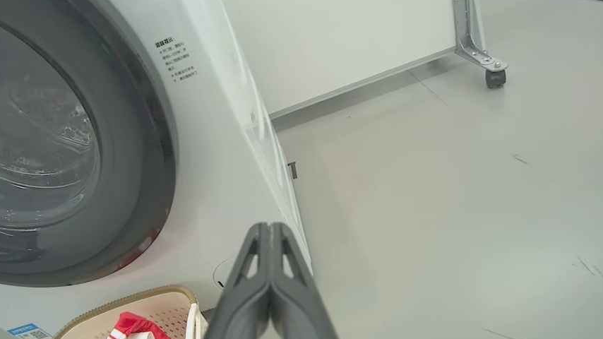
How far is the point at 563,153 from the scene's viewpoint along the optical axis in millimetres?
712

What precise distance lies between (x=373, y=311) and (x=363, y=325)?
27 mm

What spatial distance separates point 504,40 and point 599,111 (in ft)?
1.056

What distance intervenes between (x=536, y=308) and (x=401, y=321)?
176 millimetres

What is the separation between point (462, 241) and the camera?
0.620m

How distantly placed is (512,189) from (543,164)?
8.4cm

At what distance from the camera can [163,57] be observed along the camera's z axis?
0.333 m

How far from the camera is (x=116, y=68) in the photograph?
0.309 meters

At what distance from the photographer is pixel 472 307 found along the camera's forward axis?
519 millimetres

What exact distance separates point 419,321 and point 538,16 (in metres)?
0.859

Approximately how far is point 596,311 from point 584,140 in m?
0.382

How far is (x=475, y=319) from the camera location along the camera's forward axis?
50.3cm

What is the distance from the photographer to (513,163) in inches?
28.48

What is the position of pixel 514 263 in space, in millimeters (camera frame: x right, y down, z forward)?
(323, 144, 560)

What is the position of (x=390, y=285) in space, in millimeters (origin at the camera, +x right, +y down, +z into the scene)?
(146, 194, 587)

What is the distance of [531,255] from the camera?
1.846 feet

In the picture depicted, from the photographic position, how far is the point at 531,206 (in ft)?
2.095

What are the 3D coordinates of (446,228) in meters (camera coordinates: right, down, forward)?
(0.257, 0.107, 0.655)
